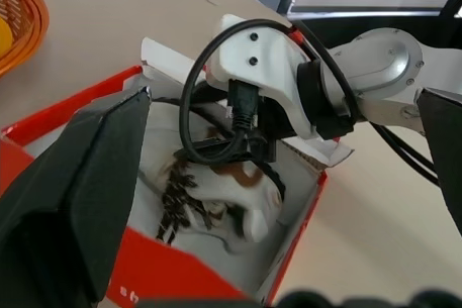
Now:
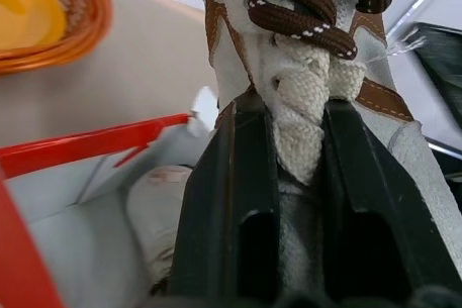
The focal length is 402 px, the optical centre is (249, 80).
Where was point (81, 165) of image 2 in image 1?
hidden
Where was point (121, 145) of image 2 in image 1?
hidden
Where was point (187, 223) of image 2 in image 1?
on the gripper
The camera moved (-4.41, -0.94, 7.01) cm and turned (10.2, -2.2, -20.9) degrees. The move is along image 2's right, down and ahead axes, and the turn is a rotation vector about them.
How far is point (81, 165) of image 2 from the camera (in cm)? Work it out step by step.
In image 1: hidden, so can't triangulate
Depth by eye ≈ 24.1 cm
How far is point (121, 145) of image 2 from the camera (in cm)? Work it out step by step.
In image 1: hidden, so can't triangulate
Depth by eye ≈ 25.6 cm
